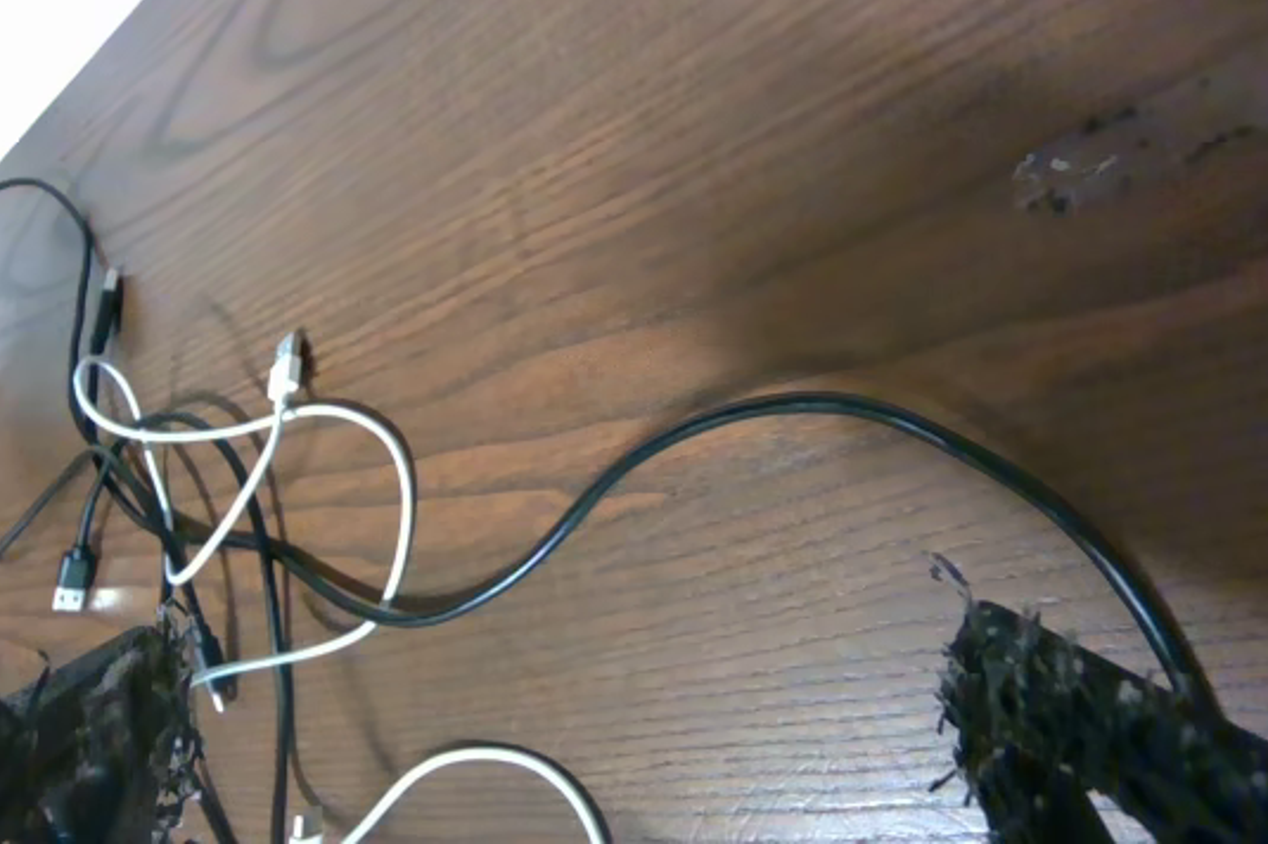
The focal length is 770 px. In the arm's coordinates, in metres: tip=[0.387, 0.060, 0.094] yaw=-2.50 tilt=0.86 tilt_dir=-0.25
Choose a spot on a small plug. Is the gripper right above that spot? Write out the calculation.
Small plug: pixel (79, 563)
Where the gripper would land: (805, 640)
Gap right in the picture ~ -0.349 m
Gap up in the picture ~ 0.015 m
Picture right, in the arm's axes = (cos(yaw), sin(yaw)) = (cos(-2.50), sin(-2.50)) = (-0.801, -0.598)
Picture up, in the arm's axes = (-sin(yaw), cos(yaw)) = (0.598, -0.801)
Move = gap right * picture right + gap up * picture up = -0.349 * (-0.801, -0.598) + 0.015 * (0.598, -0.801) = (0.289, 0.197) m
Target = tip + move = (0.387, 0.060) + (0.289, 0.197) = (0.676, 0.257) m
Distance to move = sqrt(0.289**2 + 0.197**2) = 0.350 m
Lined up (within 0.02 m)? 0.350 >= 0.02, so no
